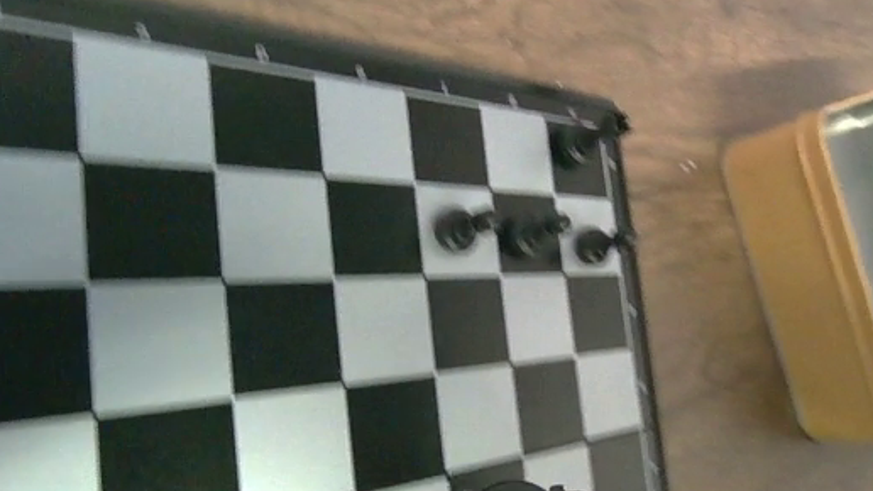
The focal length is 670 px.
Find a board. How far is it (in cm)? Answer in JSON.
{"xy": [237, 371], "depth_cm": 17.7}
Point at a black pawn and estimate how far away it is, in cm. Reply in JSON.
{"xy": [594, 244], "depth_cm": 26.1}
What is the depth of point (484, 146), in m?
0.242
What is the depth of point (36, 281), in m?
0.152
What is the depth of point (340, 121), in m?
0.208
